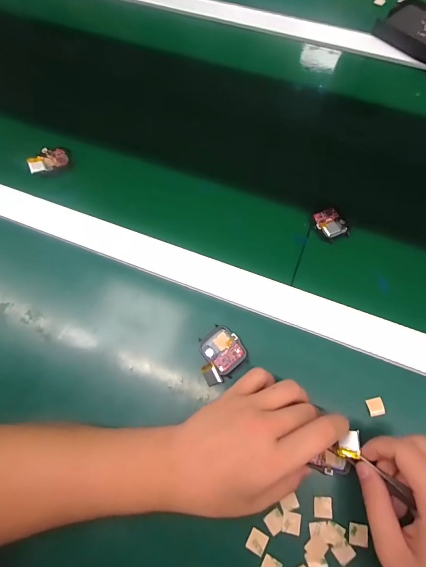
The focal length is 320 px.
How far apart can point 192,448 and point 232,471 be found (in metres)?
0.036

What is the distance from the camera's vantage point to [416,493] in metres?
0.226

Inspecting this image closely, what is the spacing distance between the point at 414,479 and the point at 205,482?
151mm

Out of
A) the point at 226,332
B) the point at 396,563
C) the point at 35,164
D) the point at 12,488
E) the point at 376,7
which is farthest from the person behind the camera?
the point at 376,7

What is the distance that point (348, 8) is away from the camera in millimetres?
527

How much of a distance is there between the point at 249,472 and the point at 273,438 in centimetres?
3.1

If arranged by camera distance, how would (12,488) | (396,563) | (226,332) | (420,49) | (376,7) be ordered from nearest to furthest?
1. (396,563)
2. (12,488)
3. (226,332)
4. (420,49)
5. (376,7)

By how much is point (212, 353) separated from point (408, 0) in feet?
2.077

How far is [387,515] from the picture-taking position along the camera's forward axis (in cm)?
23.9

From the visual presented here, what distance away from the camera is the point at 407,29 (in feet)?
1.523

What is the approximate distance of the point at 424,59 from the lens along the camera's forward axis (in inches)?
17.93

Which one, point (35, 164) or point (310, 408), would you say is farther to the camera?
point (35, 164)

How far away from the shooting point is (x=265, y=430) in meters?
0.246

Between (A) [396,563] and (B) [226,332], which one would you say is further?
(B) [226,332]

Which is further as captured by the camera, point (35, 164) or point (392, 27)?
point (392, 27)

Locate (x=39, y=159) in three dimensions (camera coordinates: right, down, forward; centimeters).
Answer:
(-22.0, -15.8, 41.4)

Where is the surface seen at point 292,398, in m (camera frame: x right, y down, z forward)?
(0.066, 0.096, 0.269)

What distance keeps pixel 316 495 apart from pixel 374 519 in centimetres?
5.7

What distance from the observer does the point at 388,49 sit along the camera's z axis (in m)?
0.473

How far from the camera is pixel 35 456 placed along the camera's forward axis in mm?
270

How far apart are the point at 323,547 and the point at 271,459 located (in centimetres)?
11.7

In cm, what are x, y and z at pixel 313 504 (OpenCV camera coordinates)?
(8.9, 19.6, 28.8)

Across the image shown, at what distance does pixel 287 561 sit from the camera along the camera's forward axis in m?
0.277
